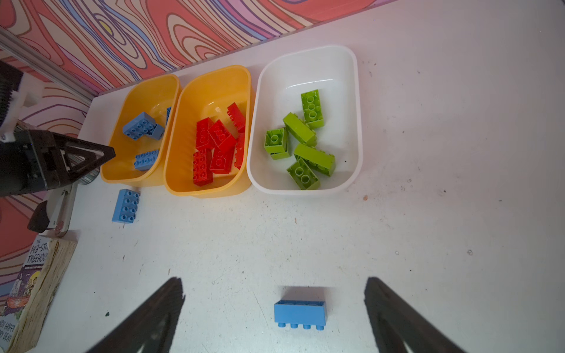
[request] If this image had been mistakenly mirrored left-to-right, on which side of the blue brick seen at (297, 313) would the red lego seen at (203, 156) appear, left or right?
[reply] right
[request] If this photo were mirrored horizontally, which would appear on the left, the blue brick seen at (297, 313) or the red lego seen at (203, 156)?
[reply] the blue brick
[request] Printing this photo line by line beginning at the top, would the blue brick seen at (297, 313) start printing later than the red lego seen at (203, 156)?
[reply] yes
